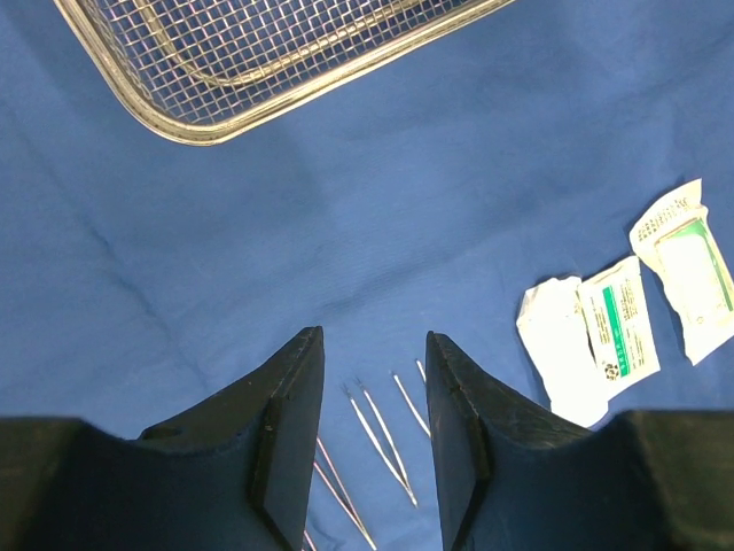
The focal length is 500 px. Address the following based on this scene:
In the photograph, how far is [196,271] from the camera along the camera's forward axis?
0.795 feet

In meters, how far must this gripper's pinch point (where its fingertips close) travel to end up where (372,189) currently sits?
0.125

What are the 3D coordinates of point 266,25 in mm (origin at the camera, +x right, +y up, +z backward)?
(-45, 113, -225)

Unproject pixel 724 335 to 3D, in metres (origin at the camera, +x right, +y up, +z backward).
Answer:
(0.258, -0.043, -0.347)

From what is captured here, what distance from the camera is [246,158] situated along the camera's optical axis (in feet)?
0.777

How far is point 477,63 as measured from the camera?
258 mm

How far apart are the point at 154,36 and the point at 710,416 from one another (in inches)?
9.47

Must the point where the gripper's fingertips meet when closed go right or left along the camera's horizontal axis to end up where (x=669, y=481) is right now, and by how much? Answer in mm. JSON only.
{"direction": "right", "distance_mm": 18}

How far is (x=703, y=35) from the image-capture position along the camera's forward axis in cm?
29.2

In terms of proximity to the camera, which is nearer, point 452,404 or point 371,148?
point 452,404

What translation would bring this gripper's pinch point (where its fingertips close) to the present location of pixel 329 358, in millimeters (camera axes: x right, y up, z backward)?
(-22, -27, -123)

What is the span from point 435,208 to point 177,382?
0.531 ft

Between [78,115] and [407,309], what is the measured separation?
0.182m

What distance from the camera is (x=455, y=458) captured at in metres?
0.086

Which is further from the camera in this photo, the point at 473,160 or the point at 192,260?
the point at 473,160

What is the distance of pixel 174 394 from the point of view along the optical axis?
25.3 cm

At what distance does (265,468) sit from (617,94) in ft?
0.978

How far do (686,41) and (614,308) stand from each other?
166 millimetres

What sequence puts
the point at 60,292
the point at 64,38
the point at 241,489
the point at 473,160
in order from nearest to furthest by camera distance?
the point at 241,489, the point at 64,38, the point at 60,292, the point at 473,160

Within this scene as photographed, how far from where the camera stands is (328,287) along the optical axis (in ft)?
0.862

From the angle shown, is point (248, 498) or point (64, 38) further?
point (64, 38)

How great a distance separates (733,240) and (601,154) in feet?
0.445

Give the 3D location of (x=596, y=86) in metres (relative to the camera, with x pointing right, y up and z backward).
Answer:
(0.132, 0.108, -0.280)

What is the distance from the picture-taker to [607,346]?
32.3cm

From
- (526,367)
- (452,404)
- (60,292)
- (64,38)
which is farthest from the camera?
(526,367)

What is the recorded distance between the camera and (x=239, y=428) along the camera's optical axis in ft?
0.244

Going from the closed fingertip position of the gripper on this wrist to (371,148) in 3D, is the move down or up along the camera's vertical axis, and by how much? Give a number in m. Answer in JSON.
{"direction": "up", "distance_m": 0.083}
